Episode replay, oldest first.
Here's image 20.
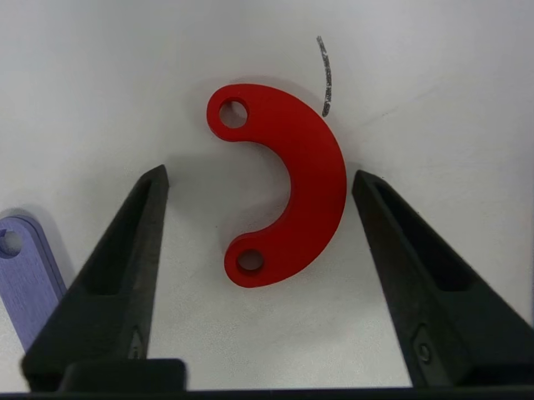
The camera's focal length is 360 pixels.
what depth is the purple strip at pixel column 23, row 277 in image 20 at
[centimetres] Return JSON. {"estimate_cm": 11.3}
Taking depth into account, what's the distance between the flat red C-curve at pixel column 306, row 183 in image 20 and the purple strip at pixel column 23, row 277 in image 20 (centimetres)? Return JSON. {"estimate_cm": 10.0}
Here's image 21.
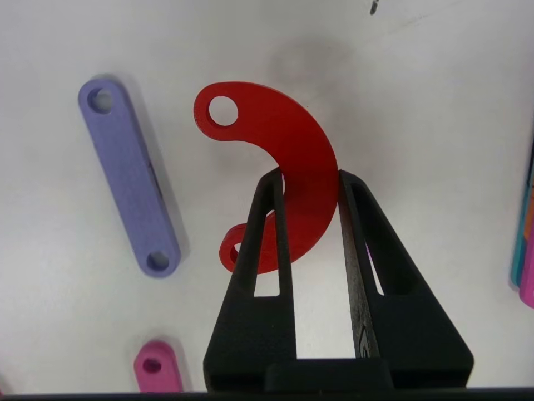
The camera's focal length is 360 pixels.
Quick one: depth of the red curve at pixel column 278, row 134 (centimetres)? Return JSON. {"estimate_cm": 11.6}
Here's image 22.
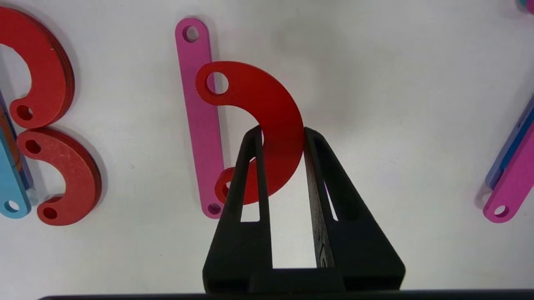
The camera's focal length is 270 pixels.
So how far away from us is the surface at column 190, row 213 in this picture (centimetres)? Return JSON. {"estimate_cm": 19.6}
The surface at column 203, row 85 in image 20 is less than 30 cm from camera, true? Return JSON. {"estimate": true}
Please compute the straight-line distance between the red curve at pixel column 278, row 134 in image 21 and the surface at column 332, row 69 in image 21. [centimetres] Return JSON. {"estimate_cm": 5.6}
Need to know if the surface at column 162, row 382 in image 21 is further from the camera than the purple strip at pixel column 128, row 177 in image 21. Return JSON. {"estimate": true}
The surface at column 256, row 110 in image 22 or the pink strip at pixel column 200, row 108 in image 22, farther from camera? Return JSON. {"estimate": "pink strip at pixel column 200, row 108 in image 22"}
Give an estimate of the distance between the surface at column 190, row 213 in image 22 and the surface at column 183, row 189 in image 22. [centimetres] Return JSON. {"estimate_cm": 1.9}
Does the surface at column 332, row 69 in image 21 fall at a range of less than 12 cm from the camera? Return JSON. {"estimate": false}
